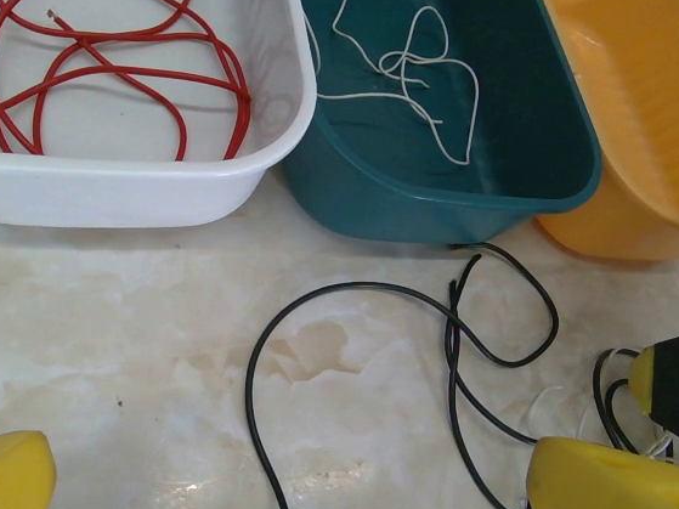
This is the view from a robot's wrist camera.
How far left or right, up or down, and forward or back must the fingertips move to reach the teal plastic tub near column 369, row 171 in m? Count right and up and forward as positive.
0.030, 0.030, 0.117
